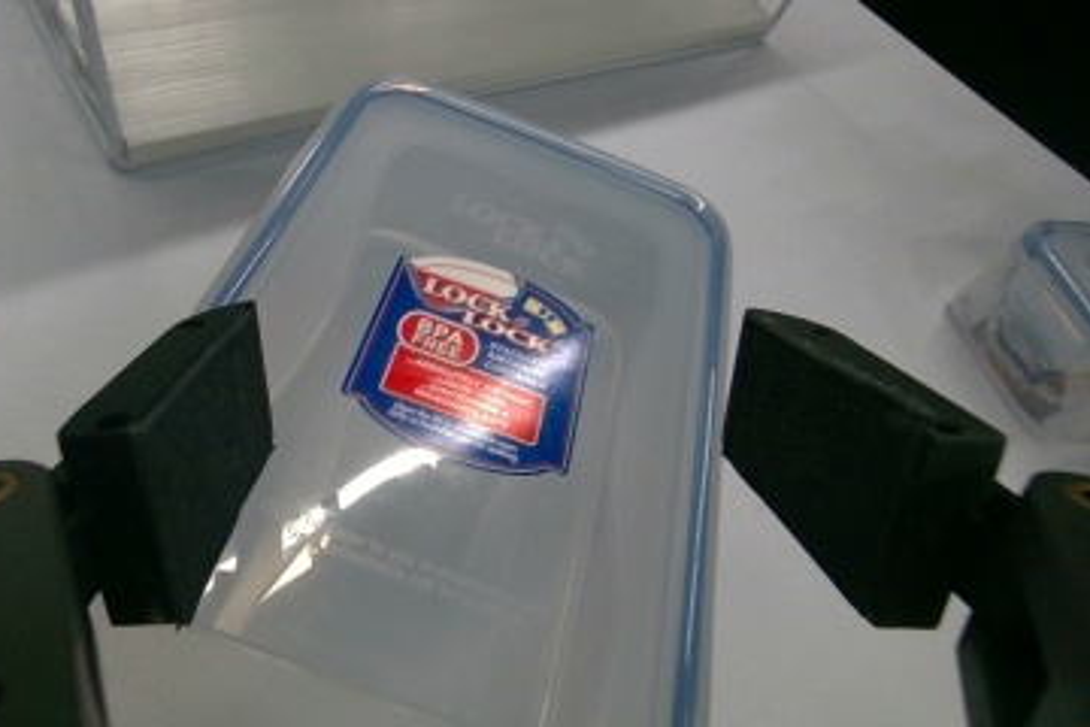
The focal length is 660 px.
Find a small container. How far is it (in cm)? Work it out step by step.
Position in the image: (1021, 310)
Opposite edges: (1023, 234), (1023, 419)
Apparent span = 419 − 234 = 185 px
Real span ≈ 8.0 cm
Distance = focal length × real span / apparent span = 660 × 8.0 / 185 = 28.5 cm
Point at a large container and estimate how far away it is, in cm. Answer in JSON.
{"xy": [201, 74], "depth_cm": 26.5}
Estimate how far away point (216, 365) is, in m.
0.09
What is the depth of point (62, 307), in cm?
21.0
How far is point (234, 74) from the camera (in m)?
0.27
